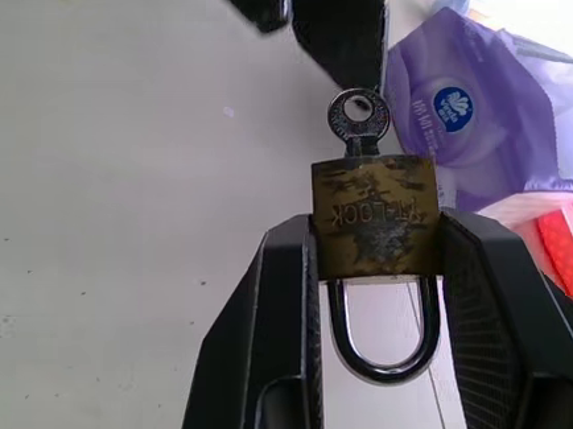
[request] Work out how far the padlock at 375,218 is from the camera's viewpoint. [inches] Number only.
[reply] 3.8
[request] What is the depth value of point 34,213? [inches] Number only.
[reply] 7.1
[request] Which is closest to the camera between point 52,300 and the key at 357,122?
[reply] key at 357,122
